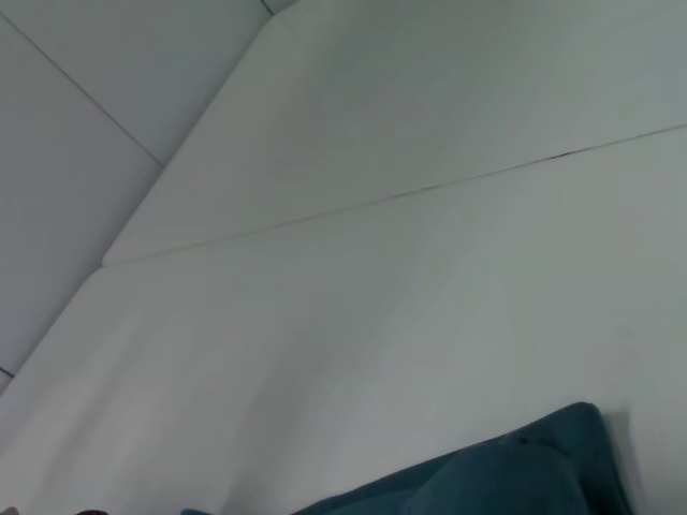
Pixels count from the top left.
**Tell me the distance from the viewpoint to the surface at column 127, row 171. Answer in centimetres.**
It's 97.8 centimetres away.

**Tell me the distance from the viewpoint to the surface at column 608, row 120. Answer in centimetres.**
It's 43.3 centimetres away.

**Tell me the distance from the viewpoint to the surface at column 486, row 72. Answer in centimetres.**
It's 57.5 centimetres away.

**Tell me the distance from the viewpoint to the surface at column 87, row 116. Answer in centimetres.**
It's 93.7 centimetres away.

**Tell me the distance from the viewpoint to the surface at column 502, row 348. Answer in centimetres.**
It's 36.1 centimetres away.

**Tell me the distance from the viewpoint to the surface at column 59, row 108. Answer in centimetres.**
It's 90.8 centimetres away.

